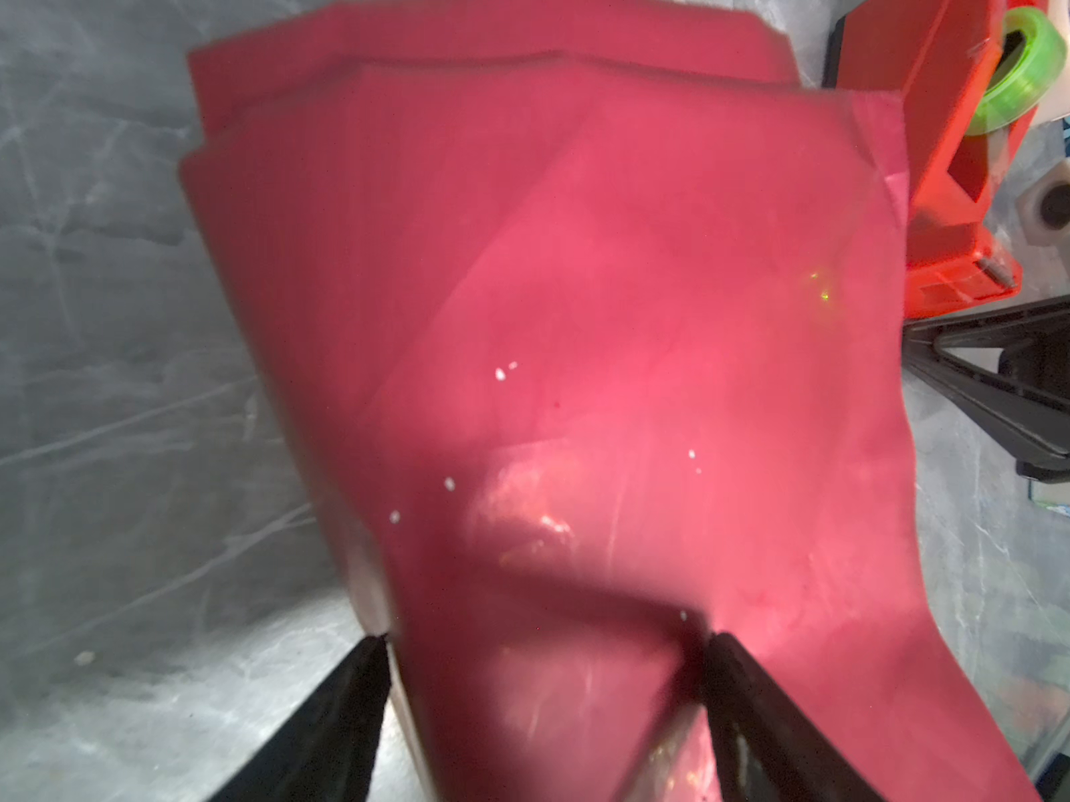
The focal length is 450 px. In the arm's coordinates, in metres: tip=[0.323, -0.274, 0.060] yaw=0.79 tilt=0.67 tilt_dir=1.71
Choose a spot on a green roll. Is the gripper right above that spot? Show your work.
Green roll: pixel (1035, 51)
Going straight down, the gripper lands at: (548, 663)
Offset right in the image ≈ 0.234 m
Offset up in the image ≈ 0.203 m
Image right, in the arm's axes = (cos(yaw), sin(yaw)) = (cos(0.79), sin(0.79)) = (0.704, 0.710)
Image up, in the arm's axes = (-sin(yaw), cos(yaw)) = (-0.710, 0.704)
Move = offset right × image right + offset up × image up = 0.234 × (0.704, 0.710) + 0.203 × (-0.710, 0.704) = (0.021, 0.309) m
New position = tip + move = (0.323, -0.274) + (0.021, 0.309) = (0.344, 0.035) m
Length of the move = √(0.021² + 0.309²) = 0.310 m
Lined up (within 0.02 m)? 0.310 ≥ 0.02, so no
